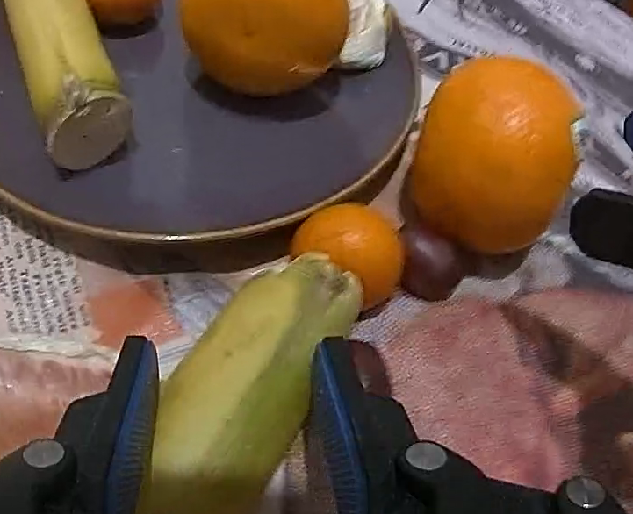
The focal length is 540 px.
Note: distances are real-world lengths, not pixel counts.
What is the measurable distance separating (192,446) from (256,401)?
1.8cm

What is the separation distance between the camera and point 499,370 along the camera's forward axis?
0.16 meters

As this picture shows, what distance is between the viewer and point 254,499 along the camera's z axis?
11.3 centimetres

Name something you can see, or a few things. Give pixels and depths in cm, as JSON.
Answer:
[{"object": "green-yellow banana", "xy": [230, 424], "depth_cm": 11.3}, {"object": "brown plate", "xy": [239, 188], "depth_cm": 18.0}]

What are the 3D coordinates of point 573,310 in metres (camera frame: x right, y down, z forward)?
(0.093, 0.020, 0.179)

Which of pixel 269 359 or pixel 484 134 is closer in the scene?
pixel 269 359

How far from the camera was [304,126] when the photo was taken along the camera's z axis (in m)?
0.20

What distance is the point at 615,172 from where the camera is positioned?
8.75 inches

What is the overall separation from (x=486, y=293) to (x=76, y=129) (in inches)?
5.74

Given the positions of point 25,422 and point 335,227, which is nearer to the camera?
point 25,422

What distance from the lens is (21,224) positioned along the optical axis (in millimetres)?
162

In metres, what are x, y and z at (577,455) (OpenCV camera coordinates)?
(0.083, 0.063, 0.148)

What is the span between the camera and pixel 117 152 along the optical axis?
7.13 inches

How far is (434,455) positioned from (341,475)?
0.056 ft

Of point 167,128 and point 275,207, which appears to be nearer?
point 275,207

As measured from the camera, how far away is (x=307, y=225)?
0.15m

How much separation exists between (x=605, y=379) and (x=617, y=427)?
0.058ft

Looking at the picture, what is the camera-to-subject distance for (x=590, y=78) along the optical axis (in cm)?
28.2
